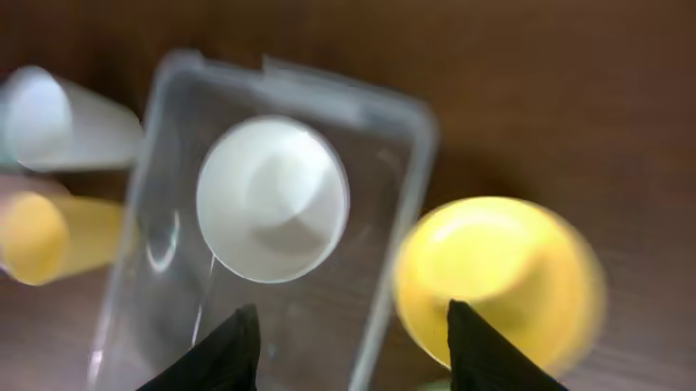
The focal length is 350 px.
[INFO] the yellow bowl seen at (494, 254) sideways distance from gripper: 112 mm right.
[INFO] the cup seen at (71, 131) L/R of the gripper: Left.
[INFO] the yellow bowl seen at (494, 254) depth along approach from the gripper tips: 151 mm.
[INFO] the cup seen at (71, 131) ahead of fingertips along the gripper's pointing direction: 208 mm.
